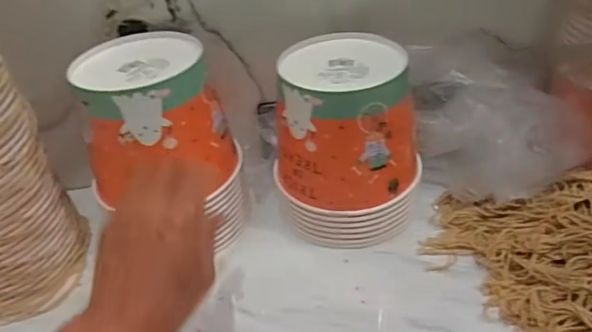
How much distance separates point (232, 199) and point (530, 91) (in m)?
0.362

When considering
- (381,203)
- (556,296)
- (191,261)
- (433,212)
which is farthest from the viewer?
(433,212)

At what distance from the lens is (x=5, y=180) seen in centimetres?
47.3

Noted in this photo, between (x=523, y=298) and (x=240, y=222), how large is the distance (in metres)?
0.305

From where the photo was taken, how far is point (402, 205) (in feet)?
1.786

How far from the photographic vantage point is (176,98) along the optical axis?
47.0cm

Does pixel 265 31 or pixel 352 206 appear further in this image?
pixel 265 31

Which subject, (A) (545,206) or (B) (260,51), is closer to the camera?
(A) (545,206)

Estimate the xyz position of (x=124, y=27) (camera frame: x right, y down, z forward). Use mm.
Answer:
(-189, -153, 567)

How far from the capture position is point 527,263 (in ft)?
1.585

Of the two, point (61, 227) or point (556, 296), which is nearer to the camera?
point (556, 296)

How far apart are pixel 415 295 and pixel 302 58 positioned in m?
0.262

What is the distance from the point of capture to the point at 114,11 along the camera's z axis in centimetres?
55.0

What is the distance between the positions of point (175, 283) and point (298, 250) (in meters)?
0.222

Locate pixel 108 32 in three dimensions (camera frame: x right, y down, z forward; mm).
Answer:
(-205, -146, 560)

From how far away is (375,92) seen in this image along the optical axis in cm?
47.7

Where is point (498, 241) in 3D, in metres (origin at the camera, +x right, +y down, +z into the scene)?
(0.201, 0.075, 0.511)

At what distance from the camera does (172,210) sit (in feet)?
1.153

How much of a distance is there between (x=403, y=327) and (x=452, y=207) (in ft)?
0.574

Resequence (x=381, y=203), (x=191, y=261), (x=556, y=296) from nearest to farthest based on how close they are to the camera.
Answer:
1. (x=191, y=261)
2. (x=556, y=296)
3. (x=381, y=203)

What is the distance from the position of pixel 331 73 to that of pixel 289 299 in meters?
0.227

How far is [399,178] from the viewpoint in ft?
1.718

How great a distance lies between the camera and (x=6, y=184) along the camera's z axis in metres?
0.475
